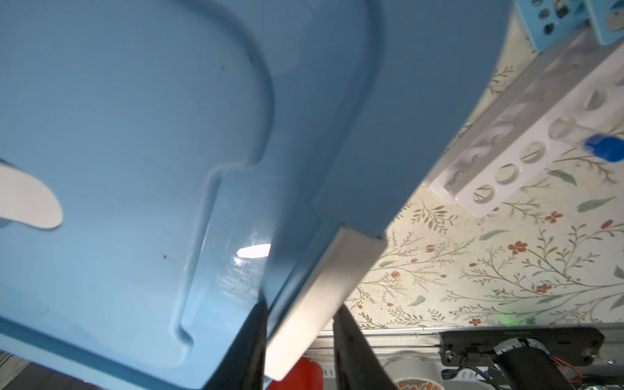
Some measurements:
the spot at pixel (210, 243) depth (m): 0.076
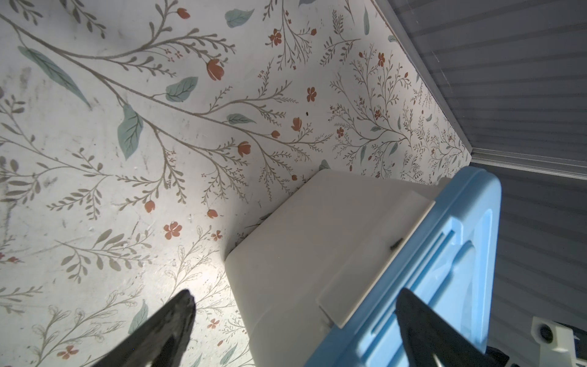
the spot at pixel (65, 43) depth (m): 0.137
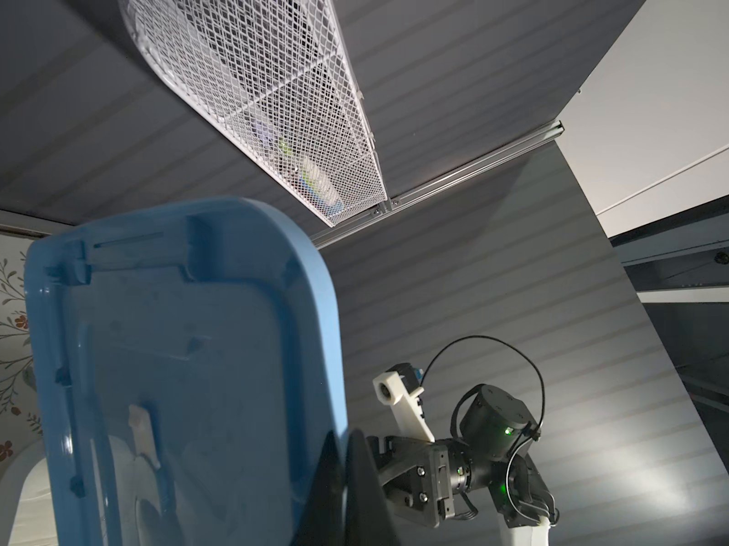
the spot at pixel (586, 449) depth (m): 0.800
